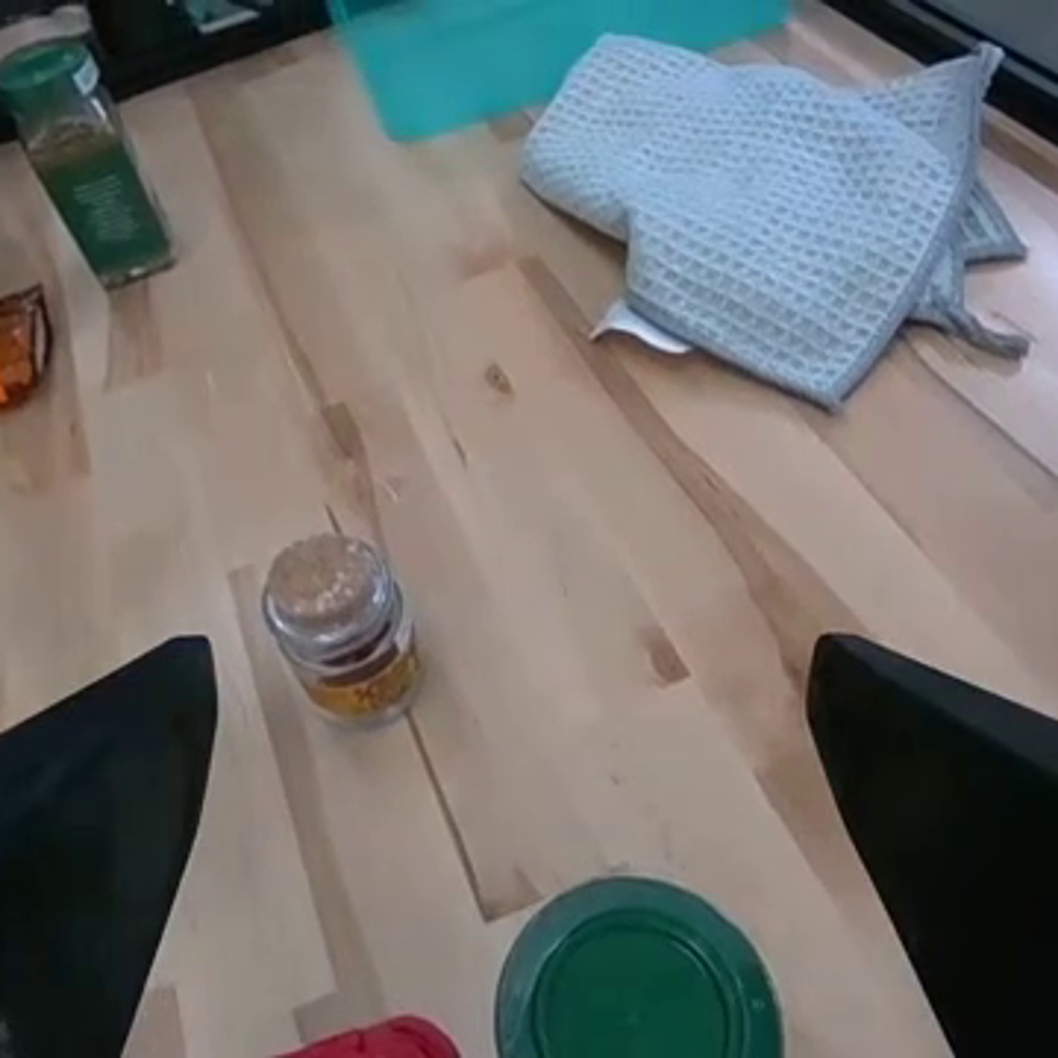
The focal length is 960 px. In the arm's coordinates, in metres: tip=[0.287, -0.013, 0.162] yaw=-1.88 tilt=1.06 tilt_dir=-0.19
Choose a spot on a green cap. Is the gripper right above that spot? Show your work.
Green cap: pixel (636, 980)
Going straight down, the gripper lands at: (593, 887)
Error right in the image ≈ 0.006 m
Error up in the image ≈ -0.015 m
Image right, in the arm's axes = (cos(yaw), sin(yaw)) = (cos(-1.88), sin(-1.88)) = (-0.304, -0.953)
Image up, in the arm's axes = (-sin(yaw), cos(yaw)) = (0.953, -0.304)
Move = error right * image right + error up * image up = 0.006 * (-0.304, -0.953) + (-0.015) * (0.953, -0.304) = (-0.016, -0.001) m
New position = tip + move = (0.287, -0.013) + (-0.016, -0.001) = (0.271, -0.014) m
Distance to move = sqrt((-0.016)^2 + (-0.001)^2) = 0.016 m
Lined up (within 0.02 m)? 0.016 < 0.02, so yes
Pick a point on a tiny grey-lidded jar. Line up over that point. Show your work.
Tiny grey-lidded jar: pixel (336, 612)
Going straight down, the gripper lands at: (593, 887)
Error right in the image ≈ -0.067 m
Error up in the image ≈ 0.096 m
Image right, in the arm's axes = (cos(yaw), sin(yaw)) = (cos(-1.88), sin(-1.88)) = (-0.304, -0.953)
Image up, in the arm's axes = (-sin(yaw), cos(yaw)) = (0.953, -0.304)
Move = error right * image right + error up * image up = -0.067 * (-0.304, -0.953) + 0.096 * (0.953, -0.304) = (0.112, 0.035) m
New position = tip + move = (0.287, -0.013) + (0.112, 0.035) = (0.399, 0.022) m
Distance to move = sqrt(0.112^2 + 0.035^2) = 0.117 m
Lined up already (within 0.02 m)? 0.117 >= 0.02, so no
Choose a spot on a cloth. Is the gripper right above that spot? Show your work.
Cloth: pixel (792, 201)
Going straight down, the gripper lands at: (593, 887)
Error right in the image ≈ 0.103 m
Error up in the image ≈ 0.299 m
Image right, in the arm's axes = (cos(yaw), sin(yaw)) = (cos(-1.88), sin(-1.88)) = (-0.304, -0.953)
Image up, in the arm's axes = (-sin(yaw), cos(yaw)) = (0.953, -0.304)
Move = error right * image right + error up * image up = 0.103 * (-0.304, -0.953) + 0.299 * (0.953, -0.304) = (0.254, -0.189) m
New position = tip + move = (0.287, -0.013) + (0.254, -0.189) = (0.541, -0.202) m
Distance to move = sqrt(0.254^2 + (-0.189)^2) = 0.317 m
Lined up (within 0.02 m)? 0.317 >= 0.02, so no
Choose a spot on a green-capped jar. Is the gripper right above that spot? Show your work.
Green-capped jar: pixel (48, 83)
Going straight down, the gripper lands at: (593, 887)
Error right in the image ≈ -0.202 m
Error up in the image ≈ 0.352 m
Image right, in the arm's axes = (cos(yaw), sin(yaw)) = (cos(-1.88), sin(-1.88)) = (-0.304, -0.953)
Image up, in the arm's axes = (-sin(yaw), cos(yaw)) = (0.953, -0.304)
Move = error right * image right + error up * image up = -0.202 * (-0.304, -0.953) + 0.352 * (0.953, -0.304) = (0.397, 0.085) m
New position = tip + move = (0.287, -0.013) + (0.397, 0.085) = (0.684, 0.072) m
Distance to move = sqrt(0.397^2 + 0.085^2) = 0.406 m
Lined up (within 0.02 m)? 0.406 >= 0.02, so no
